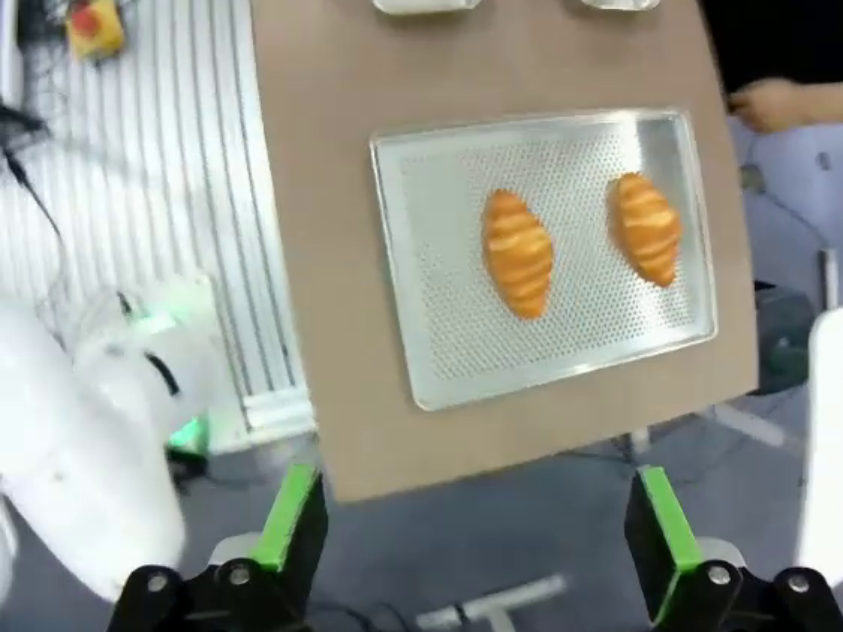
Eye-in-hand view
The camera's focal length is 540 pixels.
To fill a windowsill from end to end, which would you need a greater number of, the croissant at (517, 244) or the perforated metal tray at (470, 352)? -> the croissant
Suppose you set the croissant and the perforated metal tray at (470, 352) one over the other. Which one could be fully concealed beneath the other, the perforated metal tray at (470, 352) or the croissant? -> the croissant
